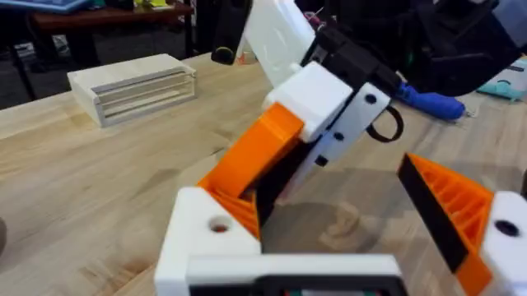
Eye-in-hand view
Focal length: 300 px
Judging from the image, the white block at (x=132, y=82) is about 0.20 metres long.
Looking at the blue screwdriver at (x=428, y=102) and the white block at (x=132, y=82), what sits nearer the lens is the white block.
